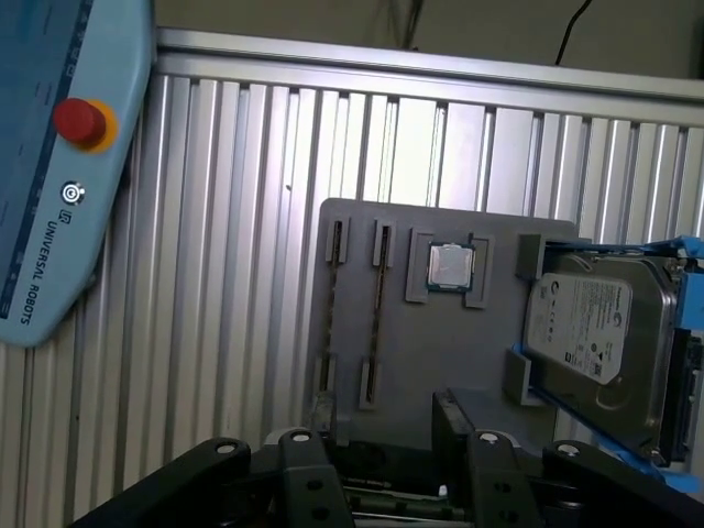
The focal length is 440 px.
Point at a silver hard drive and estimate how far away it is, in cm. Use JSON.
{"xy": [593, 319], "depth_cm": 25.6}
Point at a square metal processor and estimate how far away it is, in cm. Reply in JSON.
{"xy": [449, 268], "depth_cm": 33.5}
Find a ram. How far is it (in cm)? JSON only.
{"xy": [377, 315], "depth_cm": 34.5}
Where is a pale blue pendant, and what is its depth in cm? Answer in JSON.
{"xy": [45, 166], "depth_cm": 31.1}
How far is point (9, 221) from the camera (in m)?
0.316
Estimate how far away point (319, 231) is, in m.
0.345
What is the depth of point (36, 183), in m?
0.313
